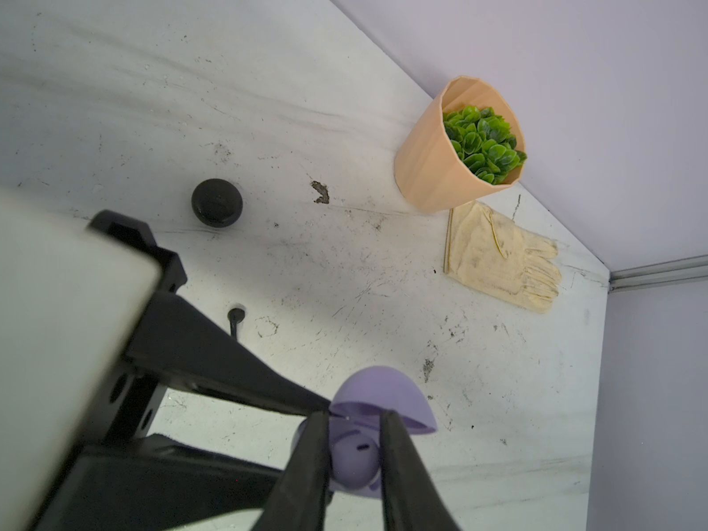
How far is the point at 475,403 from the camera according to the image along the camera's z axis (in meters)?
0.417

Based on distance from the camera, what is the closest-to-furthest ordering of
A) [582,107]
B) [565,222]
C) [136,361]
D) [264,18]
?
[136,361] < [264,18] < [582,107] < [565,222]

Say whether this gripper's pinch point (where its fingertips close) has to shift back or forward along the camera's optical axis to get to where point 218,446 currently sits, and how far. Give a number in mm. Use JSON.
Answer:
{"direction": "forward", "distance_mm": 185}

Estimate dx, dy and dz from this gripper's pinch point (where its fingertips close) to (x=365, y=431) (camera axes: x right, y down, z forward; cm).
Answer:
(0.6, 0.1, 0.0)

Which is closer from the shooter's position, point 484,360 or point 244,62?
point 244,62

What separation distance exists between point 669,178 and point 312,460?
26.21 inches

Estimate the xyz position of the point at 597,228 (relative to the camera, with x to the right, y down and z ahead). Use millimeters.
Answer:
(487, -71, 598)

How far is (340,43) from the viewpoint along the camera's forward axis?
443mm

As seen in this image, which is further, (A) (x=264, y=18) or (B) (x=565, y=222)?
(B) (x=565, y=222)

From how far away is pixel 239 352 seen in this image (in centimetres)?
10.0

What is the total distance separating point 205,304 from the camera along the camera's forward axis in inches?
11.79

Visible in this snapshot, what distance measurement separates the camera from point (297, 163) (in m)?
0.374

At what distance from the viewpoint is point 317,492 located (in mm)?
74

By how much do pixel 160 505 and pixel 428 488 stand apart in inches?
2.71

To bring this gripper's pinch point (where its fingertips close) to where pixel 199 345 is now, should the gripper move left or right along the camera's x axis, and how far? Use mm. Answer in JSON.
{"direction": "left", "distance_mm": 46}

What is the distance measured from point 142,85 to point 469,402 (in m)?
0.536

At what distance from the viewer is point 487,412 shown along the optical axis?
0.423 meters

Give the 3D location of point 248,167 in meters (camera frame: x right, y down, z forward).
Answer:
(-0.124, -0.108, 0.346)

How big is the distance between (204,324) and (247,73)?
0.378 meters

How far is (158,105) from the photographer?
318mm

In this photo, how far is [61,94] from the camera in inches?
11.08

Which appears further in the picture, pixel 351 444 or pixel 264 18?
pixel 264 18

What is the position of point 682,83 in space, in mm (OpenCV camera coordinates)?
(419, -217, 376)

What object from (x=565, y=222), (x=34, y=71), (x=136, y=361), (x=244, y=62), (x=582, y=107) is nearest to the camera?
(x=136, y=361)

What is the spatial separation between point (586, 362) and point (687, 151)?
341 millimetres

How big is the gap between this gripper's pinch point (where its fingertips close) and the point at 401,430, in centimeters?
2.0

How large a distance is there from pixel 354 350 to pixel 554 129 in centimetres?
46.4
